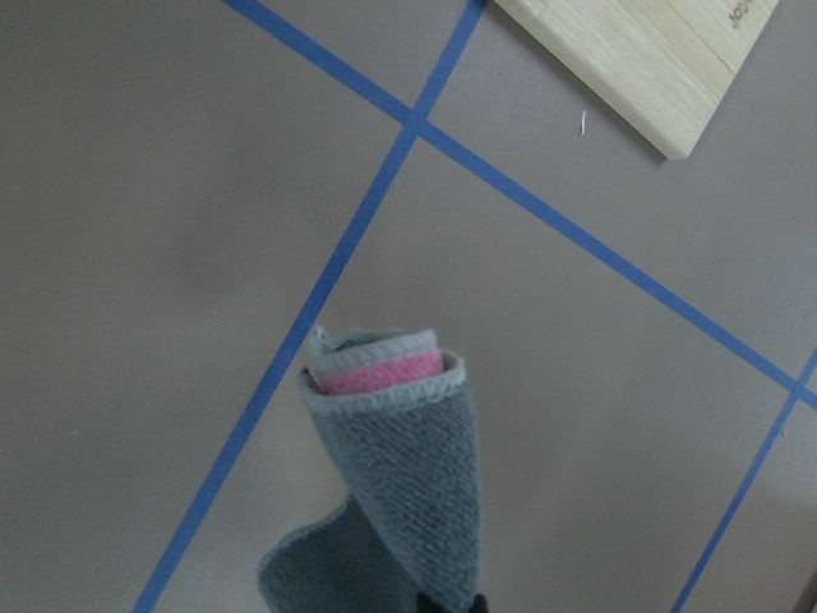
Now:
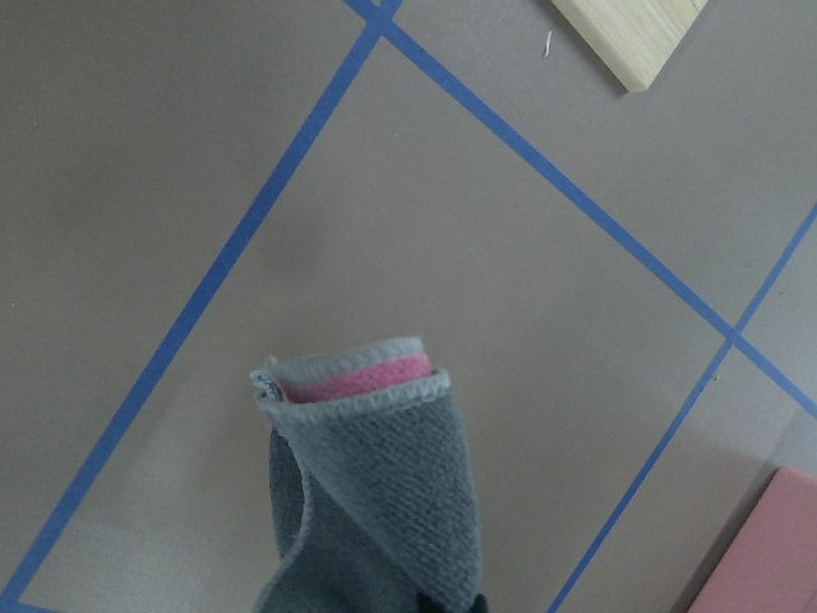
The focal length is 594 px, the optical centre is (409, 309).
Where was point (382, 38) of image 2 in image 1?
[418, 139]
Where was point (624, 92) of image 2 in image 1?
[664, 160]
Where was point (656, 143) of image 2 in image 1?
[701, 206]
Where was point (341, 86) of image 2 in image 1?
[382, 188]
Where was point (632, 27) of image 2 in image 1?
[667, 99]
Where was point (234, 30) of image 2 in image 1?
[277, 148]
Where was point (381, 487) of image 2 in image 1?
moved
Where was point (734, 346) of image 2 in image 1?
[800, 400]
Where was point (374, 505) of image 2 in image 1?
moved
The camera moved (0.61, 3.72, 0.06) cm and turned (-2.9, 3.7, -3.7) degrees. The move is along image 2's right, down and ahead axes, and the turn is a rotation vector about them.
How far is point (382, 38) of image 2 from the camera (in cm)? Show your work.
Same point in image 1: (418, 139)
Lens distortion: small
Without the rotation = (418, 139) rotated by (2.9, -3.7, 3.7) degrees = (392, 106)
Shift in y = 106 − 38 = 68 px
Pixels from centre = 106 − 309 = -203 px
Depth = (focal length × move down − pixels from centre × move ahead) ÷ shift = (594 × 3.72 − (-203) × 0.06) ÷ 68 = (2209.68 − (-12.18)) ÷ 68 = 2221.86 ÷ 68 = 32.7 cm
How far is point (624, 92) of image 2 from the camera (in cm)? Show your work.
Same point in image 1: (664, 160)
Lens distortion: small
Without the rotation = (664, 160) rotated by (2.9, -3.7, 3.7) degrees = (633, 147)
Shift in y = 147 − 92 = 55 px
Pixels from centre = 147 − 309 = -162 px
Depth = (focal length × move down − pixels from centre × move ahead) ÷ shift = (594 × 3.72 − (-162) × 0.06) ÷ 55 = (2209.68 − (-9.72)) ÷ 55 = 2219.4 ÷ 55 = 40.4 cm
